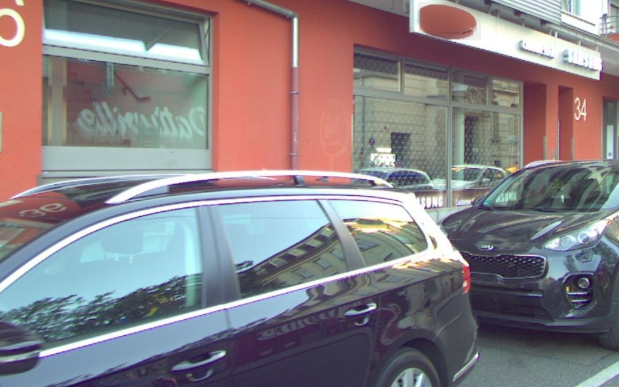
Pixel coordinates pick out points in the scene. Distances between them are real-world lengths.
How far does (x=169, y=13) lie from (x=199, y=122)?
146cm

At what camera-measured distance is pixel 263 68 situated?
8825 millimetres

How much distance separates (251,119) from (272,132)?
42 cm

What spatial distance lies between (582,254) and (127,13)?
225 inches

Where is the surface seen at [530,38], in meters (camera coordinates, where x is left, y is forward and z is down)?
(-4.08, 12.07, -2.78)

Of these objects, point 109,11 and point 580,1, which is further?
point 580,1

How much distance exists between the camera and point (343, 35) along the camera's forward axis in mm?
10002

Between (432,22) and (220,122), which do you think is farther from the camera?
(432,22)

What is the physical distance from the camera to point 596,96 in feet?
58.5

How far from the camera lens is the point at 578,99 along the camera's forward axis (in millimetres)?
16984

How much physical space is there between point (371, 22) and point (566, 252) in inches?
242

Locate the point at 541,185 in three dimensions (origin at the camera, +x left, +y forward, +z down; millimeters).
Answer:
(-2775, 7903, -108)

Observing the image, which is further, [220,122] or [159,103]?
[159,103]

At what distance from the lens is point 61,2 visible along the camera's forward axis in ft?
23.2

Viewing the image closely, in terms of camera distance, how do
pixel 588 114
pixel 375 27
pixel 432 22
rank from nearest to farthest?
pixel 432 22
pixel 375 27
pixel 588 114

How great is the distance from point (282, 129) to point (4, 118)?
13.2 ft

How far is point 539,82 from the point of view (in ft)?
52.0

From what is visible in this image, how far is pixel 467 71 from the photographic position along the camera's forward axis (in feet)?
50.8

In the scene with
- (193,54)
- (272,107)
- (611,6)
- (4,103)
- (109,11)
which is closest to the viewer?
(4,103)

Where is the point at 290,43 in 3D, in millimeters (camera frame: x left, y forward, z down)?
(285, 9168, -2113)

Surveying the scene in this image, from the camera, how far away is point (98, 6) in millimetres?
7317

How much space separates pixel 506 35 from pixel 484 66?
1.92 metres

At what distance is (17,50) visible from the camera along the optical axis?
20.6ft
